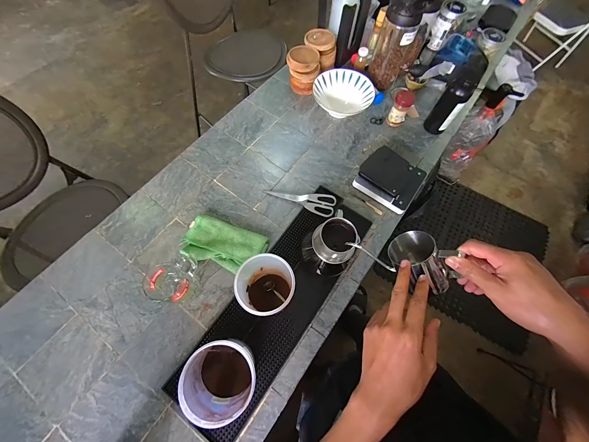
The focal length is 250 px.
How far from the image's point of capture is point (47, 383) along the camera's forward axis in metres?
0.516

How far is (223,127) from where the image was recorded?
0.793 meters

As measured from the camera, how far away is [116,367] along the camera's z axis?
530 mm

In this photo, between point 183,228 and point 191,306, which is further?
point 183,228

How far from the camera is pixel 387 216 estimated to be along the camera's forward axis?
2.264 ft

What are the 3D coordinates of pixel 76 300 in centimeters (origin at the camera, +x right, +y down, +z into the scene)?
(-50.9, 18.6, 58.3)

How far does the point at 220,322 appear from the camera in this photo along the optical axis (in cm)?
56.4

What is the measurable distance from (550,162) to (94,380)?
9.003 feet

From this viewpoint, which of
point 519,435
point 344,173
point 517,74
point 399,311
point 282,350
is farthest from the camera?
point 517,74

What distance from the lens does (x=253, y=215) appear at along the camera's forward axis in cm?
68.1

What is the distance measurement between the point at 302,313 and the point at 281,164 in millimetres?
424

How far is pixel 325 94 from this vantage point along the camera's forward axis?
823mm

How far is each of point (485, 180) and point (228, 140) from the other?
6.124 feet

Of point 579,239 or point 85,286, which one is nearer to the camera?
point 85,286

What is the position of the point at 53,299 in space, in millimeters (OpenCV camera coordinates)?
(-557, 182, 576)

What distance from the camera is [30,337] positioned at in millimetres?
548

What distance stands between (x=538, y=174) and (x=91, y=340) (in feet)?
8.559

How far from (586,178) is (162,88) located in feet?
10.410

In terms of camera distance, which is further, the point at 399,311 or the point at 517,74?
the point at 517,74

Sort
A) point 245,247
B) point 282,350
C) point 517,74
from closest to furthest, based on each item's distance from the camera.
1. point 282,350
2. point 245,247
3. point 517,74

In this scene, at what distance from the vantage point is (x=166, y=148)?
185.5 cm

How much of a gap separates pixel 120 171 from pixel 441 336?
235.3 centimetres

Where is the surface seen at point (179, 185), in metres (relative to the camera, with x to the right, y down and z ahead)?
(-0.329, -0.103, 0.714)
